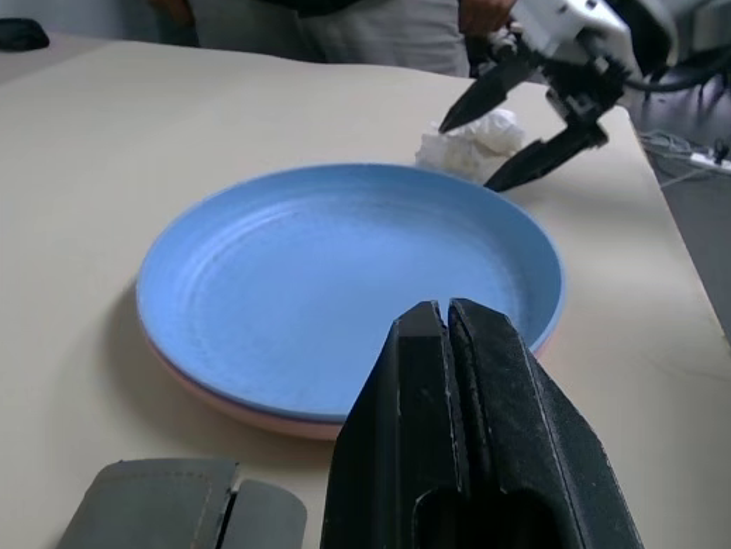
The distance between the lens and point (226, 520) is 0.152 meters.
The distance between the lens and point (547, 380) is 0.072 meters.
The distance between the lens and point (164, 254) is 0.270 meters.
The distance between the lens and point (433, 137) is 0.394 meters.
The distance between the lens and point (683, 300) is 0.299 meters.
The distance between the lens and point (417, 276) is 0.291 meters.
